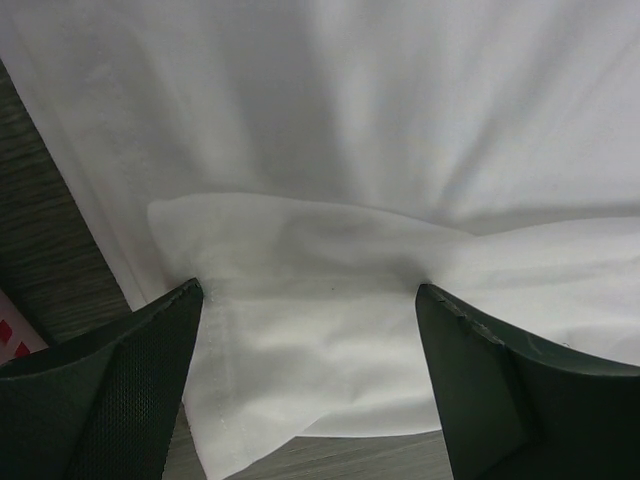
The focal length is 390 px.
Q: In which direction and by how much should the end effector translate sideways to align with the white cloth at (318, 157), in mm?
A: right: 3 millimeters
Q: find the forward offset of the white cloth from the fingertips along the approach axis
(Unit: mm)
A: around 22 millimeters
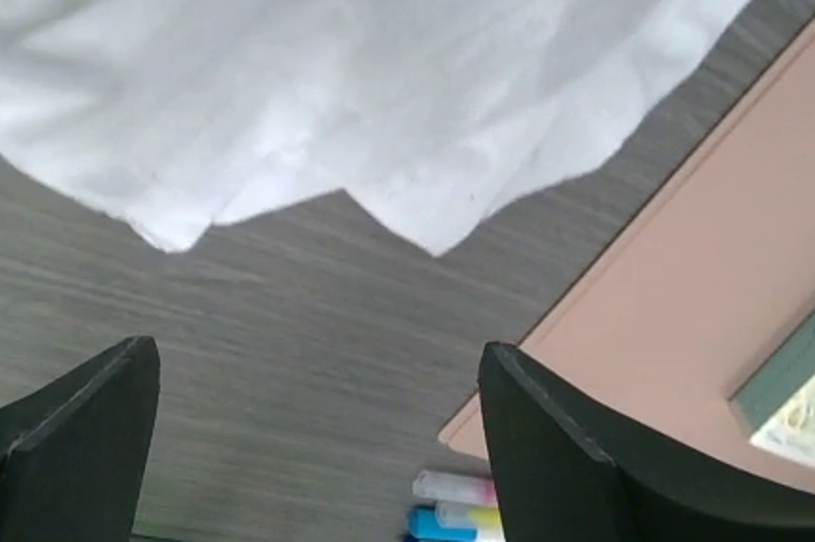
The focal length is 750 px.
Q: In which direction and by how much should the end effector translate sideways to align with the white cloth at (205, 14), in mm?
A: left: 24 millimeters
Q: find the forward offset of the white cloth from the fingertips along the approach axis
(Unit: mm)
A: around 63 millimeters
